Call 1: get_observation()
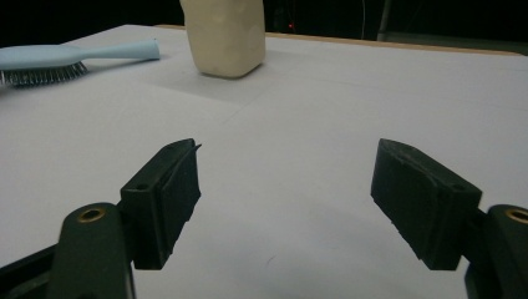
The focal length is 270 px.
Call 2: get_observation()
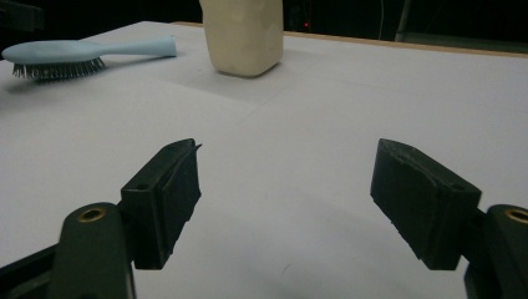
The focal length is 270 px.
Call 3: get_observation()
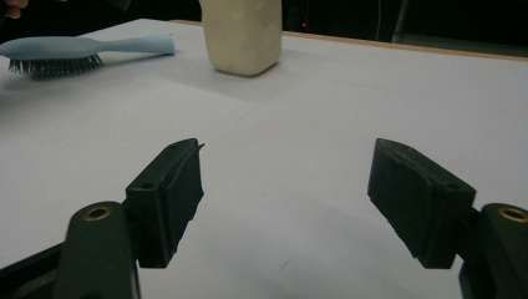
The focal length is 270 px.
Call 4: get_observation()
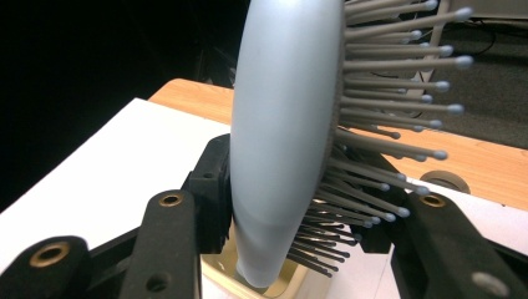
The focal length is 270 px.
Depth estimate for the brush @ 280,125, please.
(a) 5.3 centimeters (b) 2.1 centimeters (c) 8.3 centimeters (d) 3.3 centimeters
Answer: (a) 5.3 centimeters
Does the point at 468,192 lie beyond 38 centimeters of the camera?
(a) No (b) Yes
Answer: (a) No
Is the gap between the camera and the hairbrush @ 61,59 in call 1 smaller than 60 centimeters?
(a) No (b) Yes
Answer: (b) Yes
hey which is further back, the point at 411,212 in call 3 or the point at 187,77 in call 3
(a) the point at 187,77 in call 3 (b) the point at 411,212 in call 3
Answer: (a) the point at 187,77 in call 3
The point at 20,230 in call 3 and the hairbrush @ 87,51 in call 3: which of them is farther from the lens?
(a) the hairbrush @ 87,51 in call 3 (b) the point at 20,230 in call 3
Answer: (a) the hairbrush @ 87,51 in call 3
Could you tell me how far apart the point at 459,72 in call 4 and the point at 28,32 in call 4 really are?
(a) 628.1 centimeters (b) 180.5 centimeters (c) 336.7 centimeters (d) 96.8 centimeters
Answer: (b) 180.5 centimeters
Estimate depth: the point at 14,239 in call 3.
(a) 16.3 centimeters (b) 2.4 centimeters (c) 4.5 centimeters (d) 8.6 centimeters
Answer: (a) 16.3 centimeters
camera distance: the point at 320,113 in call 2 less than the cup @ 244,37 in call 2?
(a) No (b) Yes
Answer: (b) Yes
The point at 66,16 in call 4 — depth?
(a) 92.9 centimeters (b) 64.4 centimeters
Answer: (a) 92.9 centimeters
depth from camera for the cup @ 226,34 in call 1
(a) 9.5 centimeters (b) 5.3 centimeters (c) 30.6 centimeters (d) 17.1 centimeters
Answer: (c) 30.6 centimeters
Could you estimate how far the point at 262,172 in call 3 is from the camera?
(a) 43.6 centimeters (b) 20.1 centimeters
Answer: (b) 20.1 centimeters
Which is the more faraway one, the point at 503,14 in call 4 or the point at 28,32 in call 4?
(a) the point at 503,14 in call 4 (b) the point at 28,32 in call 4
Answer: (a) the point at 503,14 in call 4
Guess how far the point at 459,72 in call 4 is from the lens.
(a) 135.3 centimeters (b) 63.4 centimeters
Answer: (a) 135.3 centimeters
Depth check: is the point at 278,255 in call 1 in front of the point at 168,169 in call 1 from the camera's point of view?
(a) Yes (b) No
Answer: (b) No
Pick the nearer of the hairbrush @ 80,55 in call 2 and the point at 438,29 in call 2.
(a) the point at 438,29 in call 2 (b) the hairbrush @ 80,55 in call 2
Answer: (b) the hairbrush @ 80,55 in call 2
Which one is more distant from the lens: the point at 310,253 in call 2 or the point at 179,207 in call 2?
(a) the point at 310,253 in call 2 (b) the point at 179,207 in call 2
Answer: (a) the point at 310,253 in call 2
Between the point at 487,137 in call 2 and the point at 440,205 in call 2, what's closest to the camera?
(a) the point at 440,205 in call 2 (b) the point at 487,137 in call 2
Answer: (a) the point at 440,205 in call 2
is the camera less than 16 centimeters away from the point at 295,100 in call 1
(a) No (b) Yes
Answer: (a) No
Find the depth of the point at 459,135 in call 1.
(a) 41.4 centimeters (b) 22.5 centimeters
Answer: (b) 22.5 centimeters
